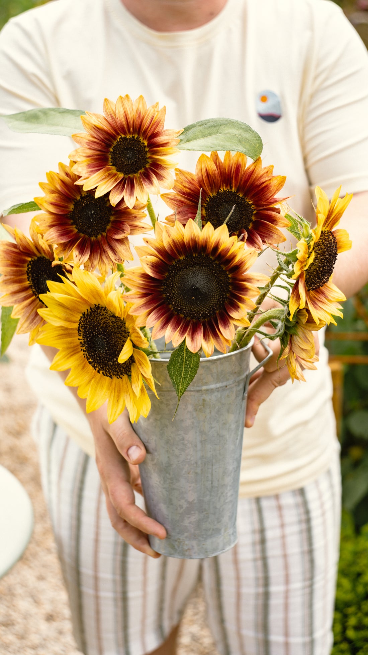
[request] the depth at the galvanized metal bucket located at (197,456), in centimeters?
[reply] approx. 108.6 cm
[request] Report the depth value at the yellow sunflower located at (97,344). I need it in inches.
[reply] approx. 37.6 in
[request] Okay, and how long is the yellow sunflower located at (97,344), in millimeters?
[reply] approx. 161 mm
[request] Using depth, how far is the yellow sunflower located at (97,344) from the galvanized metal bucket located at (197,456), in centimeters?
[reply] approx. 21.2 cm
